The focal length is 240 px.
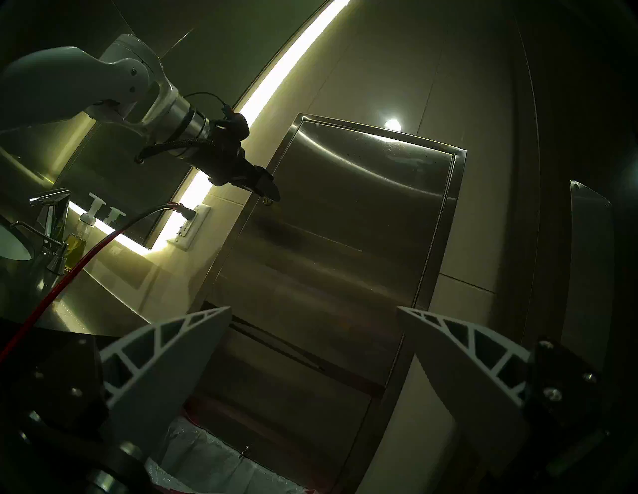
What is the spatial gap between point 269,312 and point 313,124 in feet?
1.571

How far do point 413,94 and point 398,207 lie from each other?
360 mm

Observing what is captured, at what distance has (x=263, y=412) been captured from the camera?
430mm

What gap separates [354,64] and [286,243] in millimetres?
607

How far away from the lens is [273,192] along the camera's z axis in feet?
1.371

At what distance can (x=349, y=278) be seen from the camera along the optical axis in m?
0.465

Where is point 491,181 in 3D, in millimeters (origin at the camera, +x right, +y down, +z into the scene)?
(389, -141, 490)

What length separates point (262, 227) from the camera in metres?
0.532

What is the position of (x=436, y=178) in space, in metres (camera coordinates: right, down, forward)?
(0.265, -0.146, 0.508)

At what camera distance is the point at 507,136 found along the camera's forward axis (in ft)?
1.714

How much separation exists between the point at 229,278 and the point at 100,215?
0.420m

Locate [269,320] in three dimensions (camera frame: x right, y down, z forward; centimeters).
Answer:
(-8.8, 14.7, 46.4)

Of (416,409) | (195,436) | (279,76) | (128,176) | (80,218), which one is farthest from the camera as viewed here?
(279,76)

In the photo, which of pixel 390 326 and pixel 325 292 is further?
pixel 325 292

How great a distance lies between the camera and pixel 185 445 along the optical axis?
1.452 ft

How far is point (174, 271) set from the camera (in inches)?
21.16

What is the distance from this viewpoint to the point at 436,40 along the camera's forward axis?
0.685 m

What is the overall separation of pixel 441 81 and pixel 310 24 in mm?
533

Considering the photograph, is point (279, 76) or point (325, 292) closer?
point (325, 292)

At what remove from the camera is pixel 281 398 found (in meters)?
0.425

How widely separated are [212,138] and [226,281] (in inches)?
11.29

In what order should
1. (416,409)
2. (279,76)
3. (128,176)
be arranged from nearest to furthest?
(416,409), (128,176), (279,76)
